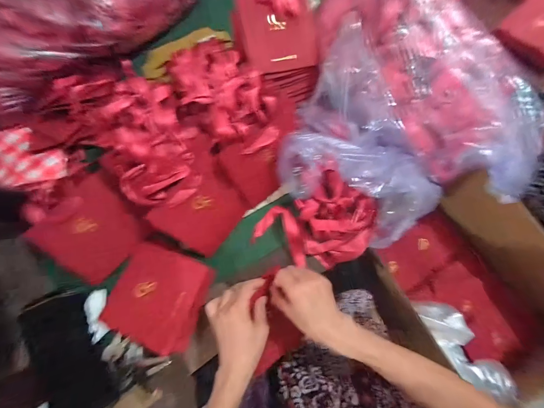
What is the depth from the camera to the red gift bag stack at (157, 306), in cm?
40.2
